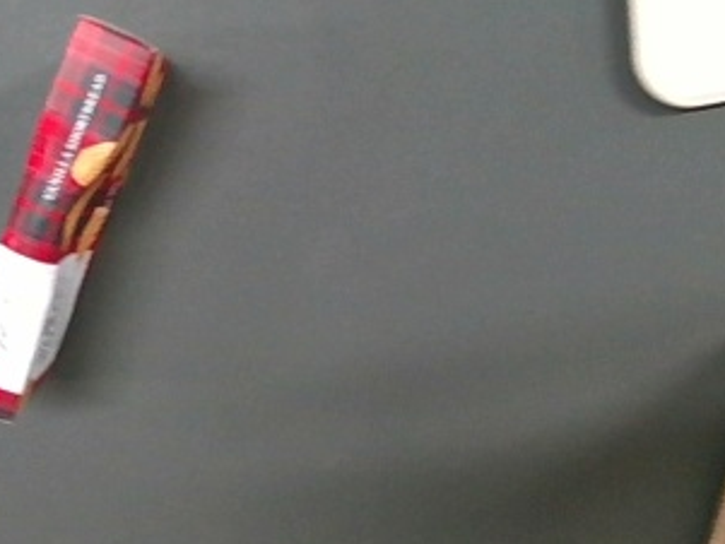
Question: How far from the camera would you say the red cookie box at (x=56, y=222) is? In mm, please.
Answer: 453 mm

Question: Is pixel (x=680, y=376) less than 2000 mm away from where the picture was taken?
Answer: yes

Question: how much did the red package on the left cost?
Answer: can't tell from the photo

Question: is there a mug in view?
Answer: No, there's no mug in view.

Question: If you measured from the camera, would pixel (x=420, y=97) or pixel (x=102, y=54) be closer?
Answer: pixel (x=102, y=54)

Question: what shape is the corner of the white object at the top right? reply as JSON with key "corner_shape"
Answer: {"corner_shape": "rounded"}

